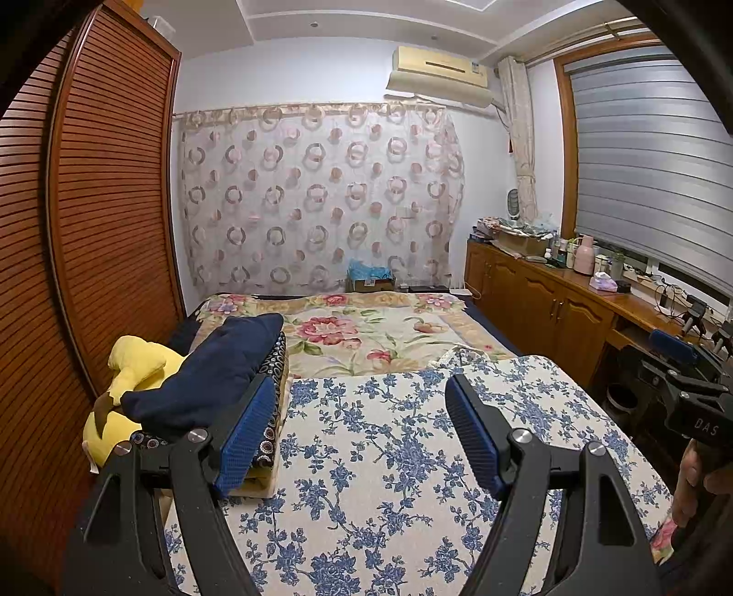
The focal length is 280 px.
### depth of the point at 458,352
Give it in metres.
1.008 m

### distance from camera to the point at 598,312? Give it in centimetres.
100.2 cm

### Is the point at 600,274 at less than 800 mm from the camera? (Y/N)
N

